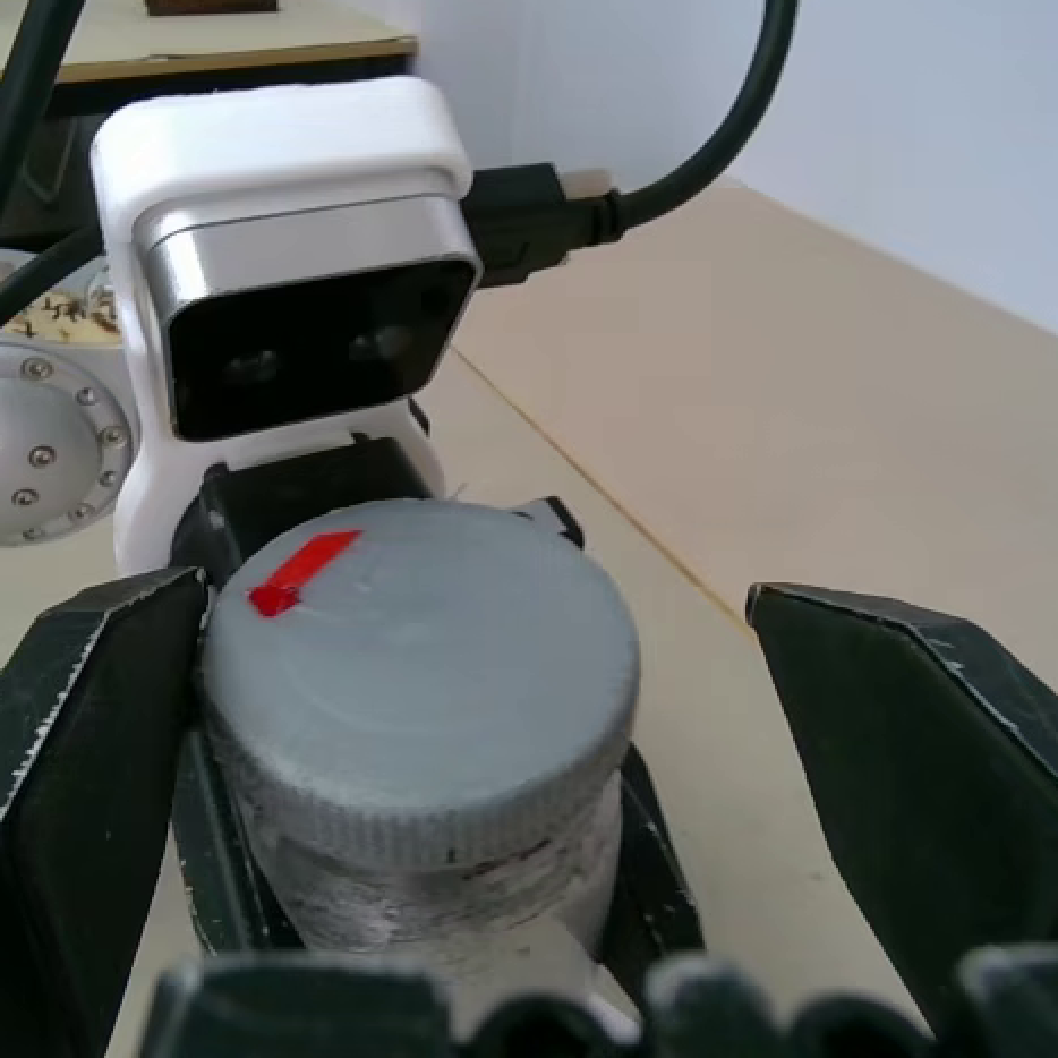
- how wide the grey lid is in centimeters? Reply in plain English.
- 4.4 centimetres wide.
